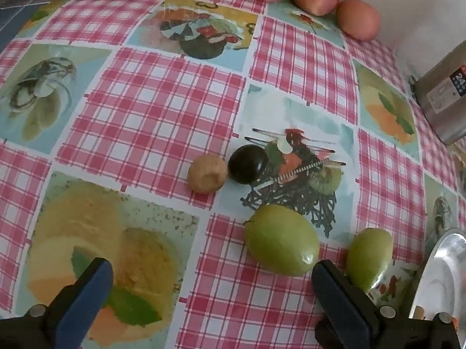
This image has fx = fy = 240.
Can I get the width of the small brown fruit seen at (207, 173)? around 2.5 centimeters
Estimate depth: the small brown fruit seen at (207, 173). around 14.9 centimeters
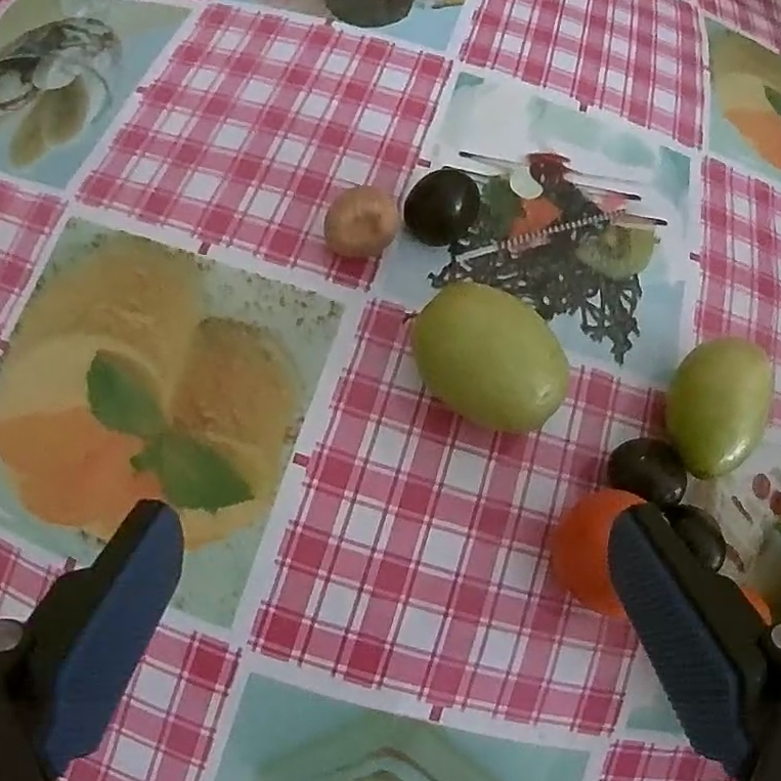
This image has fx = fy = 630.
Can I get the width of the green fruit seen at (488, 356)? around 5.1 centimeters
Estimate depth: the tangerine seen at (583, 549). around 16.7 centimeters
